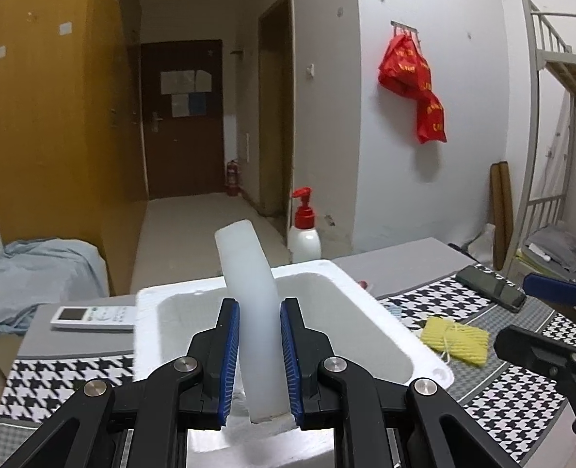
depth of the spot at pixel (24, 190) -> 3.2ft
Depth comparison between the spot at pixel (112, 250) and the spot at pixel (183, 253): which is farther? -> The spot at pixel (183, 253)
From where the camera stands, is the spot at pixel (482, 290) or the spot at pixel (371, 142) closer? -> The spot at pixel (482, 290)
